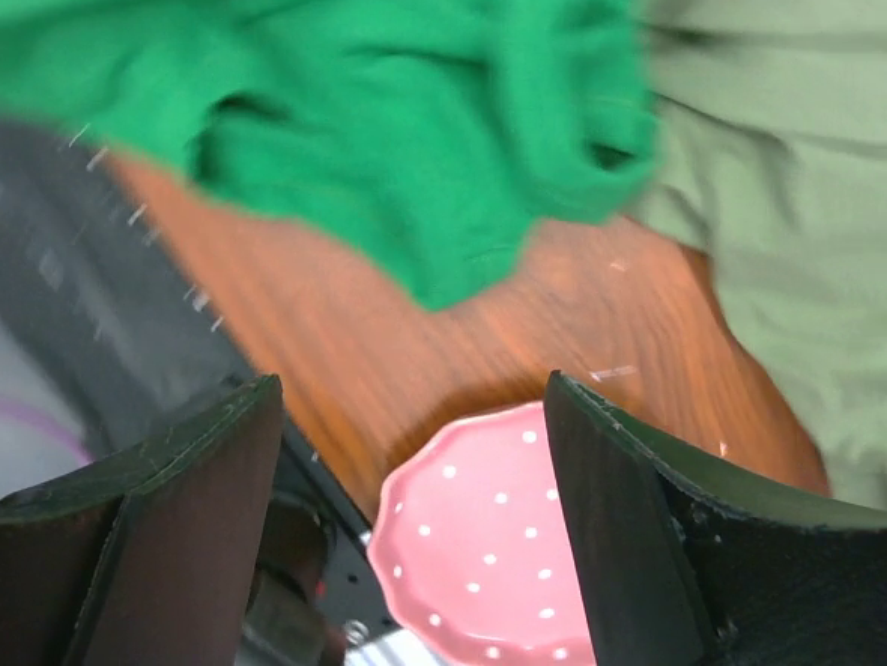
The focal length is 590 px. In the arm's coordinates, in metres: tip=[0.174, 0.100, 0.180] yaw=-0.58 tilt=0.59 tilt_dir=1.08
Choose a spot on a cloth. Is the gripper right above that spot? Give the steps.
Cloth: at (417, 101)
Going straight down, the gripper lands at: (432, 270)
Error right in the picture ≈ -0.007 m
Error up in the picture ≈ 0.075 m
Picture right, in the arm's axes = (cos(yaw), sin(yaw)) = (cos(-0.58), sin(-0.58)) = (0.836, -0.548)
Picture up, in the arm's axes = (-sin(yaw), cos(yaw)) = (0.548, 0.836)
Move = error right × picture right + error up × picture up = -0.007 × (0.836, -0.548) + 0.075 × (0.548, 0.836) = (0.035, 0.067) m
Goal = tip + move = (0.174, 0.100) + (0.035, 0.067) = (0.209, 0.167) m
Length of the move = √(0.035² + 0.067²) = 0.076 m
Lined up (within 0.02 m)? 0.076 ≥ 0.02, so no
